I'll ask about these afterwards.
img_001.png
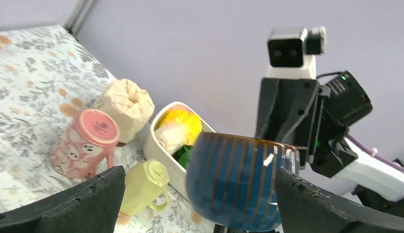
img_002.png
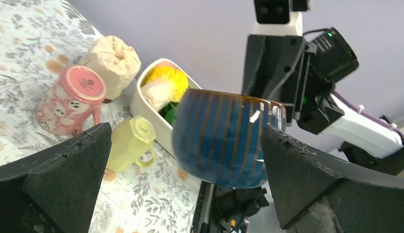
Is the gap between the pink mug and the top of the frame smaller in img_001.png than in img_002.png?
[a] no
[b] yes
[a]
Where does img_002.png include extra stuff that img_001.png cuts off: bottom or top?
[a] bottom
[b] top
[a]
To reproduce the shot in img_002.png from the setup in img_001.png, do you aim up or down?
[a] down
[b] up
[a]
